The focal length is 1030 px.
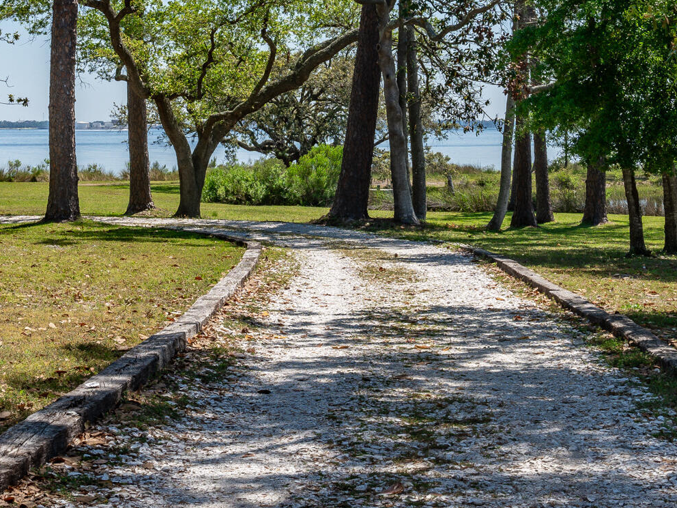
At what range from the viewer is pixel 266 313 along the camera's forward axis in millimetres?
10881

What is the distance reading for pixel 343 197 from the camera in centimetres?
2578

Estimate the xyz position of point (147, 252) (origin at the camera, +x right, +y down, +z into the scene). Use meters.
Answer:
(-2.89, -0.05, 15.87)

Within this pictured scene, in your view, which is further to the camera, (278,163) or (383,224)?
(278,163)

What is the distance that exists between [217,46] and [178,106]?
3.38 metres

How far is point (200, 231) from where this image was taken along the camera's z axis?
68.4 ft

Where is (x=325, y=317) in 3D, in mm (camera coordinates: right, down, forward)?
(-124, 633, 10678)

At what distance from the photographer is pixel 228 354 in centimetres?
864

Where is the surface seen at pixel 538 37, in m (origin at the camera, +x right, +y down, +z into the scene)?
(3.37, -3.65, 17.09)

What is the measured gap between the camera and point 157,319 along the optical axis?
377 inches

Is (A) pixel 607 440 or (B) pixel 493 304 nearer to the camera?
(A) pixel 607 440

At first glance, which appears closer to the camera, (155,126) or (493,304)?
(493,304)

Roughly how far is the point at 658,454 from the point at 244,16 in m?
24.0

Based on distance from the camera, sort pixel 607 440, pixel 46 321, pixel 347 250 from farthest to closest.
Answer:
pixel 347 250, pixel 46 321, pixel 607 440

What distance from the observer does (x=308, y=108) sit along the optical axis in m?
46.3

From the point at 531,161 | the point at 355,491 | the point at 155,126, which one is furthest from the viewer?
the point at 155,126

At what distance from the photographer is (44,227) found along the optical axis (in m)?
20.2

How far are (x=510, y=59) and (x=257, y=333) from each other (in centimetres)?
1463

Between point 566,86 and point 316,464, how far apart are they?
1278 centimetres

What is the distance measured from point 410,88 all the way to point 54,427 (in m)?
24.2

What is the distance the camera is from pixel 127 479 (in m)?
5.32

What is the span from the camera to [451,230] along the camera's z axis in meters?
25.3

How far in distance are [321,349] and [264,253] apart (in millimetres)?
7759
